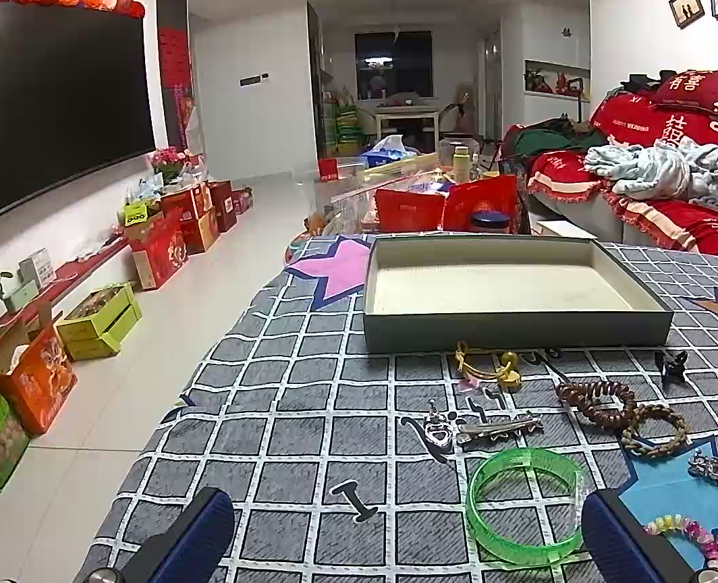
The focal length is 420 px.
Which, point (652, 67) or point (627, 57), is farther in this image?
point (627, 57)

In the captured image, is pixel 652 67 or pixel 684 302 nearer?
pixel 684 302

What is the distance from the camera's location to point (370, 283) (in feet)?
1.390

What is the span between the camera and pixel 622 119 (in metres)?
2.299

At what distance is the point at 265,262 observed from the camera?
2.269 m

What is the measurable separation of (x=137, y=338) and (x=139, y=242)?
0.642m

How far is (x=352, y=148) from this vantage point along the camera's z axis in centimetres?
576.0

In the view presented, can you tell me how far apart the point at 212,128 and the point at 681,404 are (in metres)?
5.198

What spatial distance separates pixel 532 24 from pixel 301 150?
310.4 cm

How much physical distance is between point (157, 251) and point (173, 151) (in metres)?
1.300

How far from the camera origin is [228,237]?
2816 millimetres

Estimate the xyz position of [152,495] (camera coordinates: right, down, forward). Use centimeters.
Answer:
(-14.2, 12.6, 22.7)

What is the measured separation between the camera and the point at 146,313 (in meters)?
1.868

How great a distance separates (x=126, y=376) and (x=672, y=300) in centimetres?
162.9

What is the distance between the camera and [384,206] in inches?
37.18

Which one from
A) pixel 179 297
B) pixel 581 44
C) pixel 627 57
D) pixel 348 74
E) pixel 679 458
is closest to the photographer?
pixel 679 458

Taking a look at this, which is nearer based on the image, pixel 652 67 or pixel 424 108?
pixel 652 67

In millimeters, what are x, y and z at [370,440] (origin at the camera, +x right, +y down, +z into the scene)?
(6, 96, 257)

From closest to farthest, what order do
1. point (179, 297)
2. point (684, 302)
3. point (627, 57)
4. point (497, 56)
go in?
point (684, 302) < point (179, 297) < point (627, 57) < point (497, 56)

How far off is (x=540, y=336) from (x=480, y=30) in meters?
6.158

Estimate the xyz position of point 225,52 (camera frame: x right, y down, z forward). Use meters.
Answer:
(-1.625, -2.898, 4.212)

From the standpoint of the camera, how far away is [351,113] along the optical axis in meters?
5.563

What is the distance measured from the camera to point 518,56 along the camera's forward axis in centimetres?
412.3
